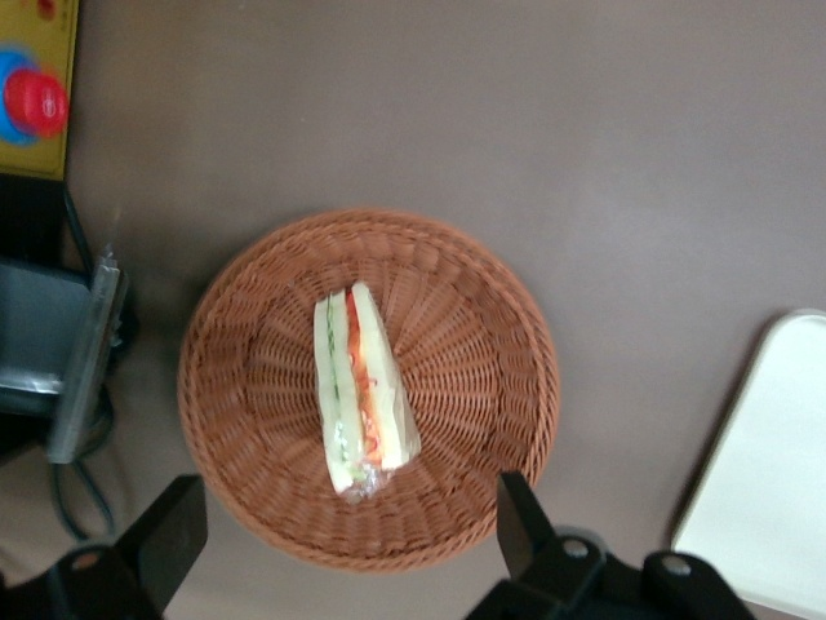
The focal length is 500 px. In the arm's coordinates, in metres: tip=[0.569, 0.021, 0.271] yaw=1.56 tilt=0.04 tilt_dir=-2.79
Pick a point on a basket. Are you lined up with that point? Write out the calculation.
Basket: pixel (478, 324)
Going straight down, the gripper lands at: (404, 340)
Error right in the picture ≈ 0.061 m
Error up in the picture ≈ 0.011 m
Picture right, in the arm's axes = (cos(yaw), sin(yaw)) = (cos(1.56), sin(1.56)) = (0.011, 1.000)
Picture up, in the arm's axes = (-sin(yaw), cos(yaw)) = (-1.000, 0.011)
Move = error right × picture right + error up × picture up = 0.061 × (0.011, 1.000) + 0.011 × (-1.000, 0.011) = (-0.010, 0.061) m
New position = tip + move = (0.569, 0.021) + (-0.010, 0.061) = (0.559, 0.082) m
Length of the move = √((-0.010)² + 0.061²) = 0.062 m
Lined up (within 0.02 m)? 0.062 ≥ 0.02, so no
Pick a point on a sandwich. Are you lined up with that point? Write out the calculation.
Sandwich: pixel (362, 394)
Going straight down, the gripper lands at: (404, 340)
Error right in the picture ≈ -0.027 m
Error up in the picture ≈ -0.024 m
Picture right, in the arm's axes = (cos(yaw), sin(yaw)) = (cos(1.56), sin(1.56)) = (0.011, 1.000)
Picture up, in the arm's axes = (-sin(yaw), cos(yaw)) = (-1.000, 0.011)
Move = error right × picture right + error up × picture up = -0.027 × (0.011, 1.000) + (-0.024) × (-1.000, 0.011) = (0.024, -0.027) m
New position = tip + move = (0.569, 0.021) + (0.024, -0.027) = (0.593, -0.006) m
Length of the move = √(0.024² + (-0.027)²) = 0.036 m
Lined up (within 0.02 m)? 0.036 ≥ 0.02, so no
